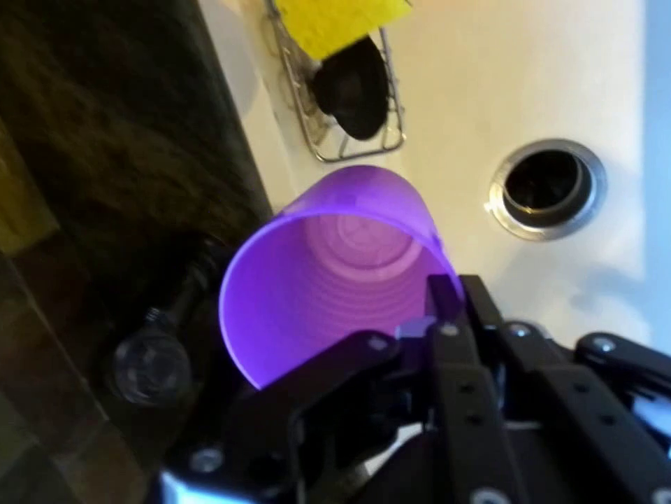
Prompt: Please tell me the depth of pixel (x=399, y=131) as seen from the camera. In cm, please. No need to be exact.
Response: about 38 cm

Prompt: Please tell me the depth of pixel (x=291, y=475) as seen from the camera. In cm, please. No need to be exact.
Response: about 9 cm

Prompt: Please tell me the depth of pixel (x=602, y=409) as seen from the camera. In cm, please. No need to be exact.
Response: about 9 cm

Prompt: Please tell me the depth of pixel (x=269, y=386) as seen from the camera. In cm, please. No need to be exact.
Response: about 10 cm

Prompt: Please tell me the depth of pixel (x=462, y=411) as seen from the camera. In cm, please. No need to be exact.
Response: about 9 cm

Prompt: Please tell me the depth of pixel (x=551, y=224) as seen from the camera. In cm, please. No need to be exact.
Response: about 54 cm

